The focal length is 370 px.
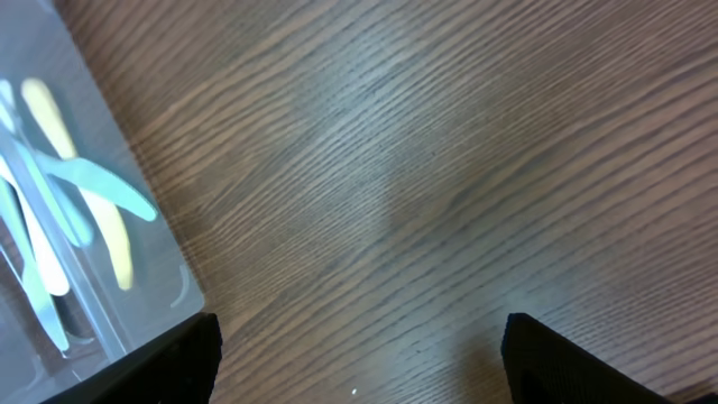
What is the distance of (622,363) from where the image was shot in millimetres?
245

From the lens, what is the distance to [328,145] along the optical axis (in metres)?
0.255

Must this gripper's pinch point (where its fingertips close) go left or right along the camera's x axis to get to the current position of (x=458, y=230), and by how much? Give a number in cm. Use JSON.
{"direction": "right", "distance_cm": 7.0}

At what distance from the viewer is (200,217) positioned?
282 mm

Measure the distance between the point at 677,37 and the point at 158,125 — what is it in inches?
13.56

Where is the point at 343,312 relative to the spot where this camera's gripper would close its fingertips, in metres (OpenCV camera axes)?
(-0.009, 0.050, 0.179)

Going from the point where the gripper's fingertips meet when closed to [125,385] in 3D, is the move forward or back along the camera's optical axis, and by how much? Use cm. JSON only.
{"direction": "back", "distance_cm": 3.5}

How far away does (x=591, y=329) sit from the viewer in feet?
0.802

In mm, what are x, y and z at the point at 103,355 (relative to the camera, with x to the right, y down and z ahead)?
(-225, 138, 321)

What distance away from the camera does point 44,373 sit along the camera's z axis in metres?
0.337

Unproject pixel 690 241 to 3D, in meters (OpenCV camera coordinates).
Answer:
(0.210, 0.026, 0.226)

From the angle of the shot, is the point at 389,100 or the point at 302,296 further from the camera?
the point at 302,296

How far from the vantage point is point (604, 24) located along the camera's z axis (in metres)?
0.215

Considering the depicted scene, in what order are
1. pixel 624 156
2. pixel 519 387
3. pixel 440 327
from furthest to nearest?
pixel 440 327, pixel 624 156, pixel 519 387

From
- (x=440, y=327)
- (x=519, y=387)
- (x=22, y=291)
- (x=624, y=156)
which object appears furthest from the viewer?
(x=22, y=291)

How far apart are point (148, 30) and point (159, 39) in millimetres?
11

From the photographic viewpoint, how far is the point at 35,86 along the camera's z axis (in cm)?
27.5

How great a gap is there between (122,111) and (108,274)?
133 mm

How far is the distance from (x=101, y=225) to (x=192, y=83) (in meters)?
0.132

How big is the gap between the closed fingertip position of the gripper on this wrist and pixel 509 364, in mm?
40

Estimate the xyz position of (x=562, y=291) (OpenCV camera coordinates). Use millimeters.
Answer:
(140, 61, 244)

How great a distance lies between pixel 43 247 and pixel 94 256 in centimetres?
4.4

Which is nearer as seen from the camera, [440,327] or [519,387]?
[519,387]

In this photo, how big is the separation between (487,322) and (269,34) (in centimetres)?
25.2

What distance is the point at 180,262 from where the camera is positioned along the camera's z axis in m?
0.291

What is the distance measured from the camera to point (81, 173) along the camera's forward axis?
0.899 ft

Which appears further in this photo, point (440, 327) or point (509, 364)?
point (440, 327)
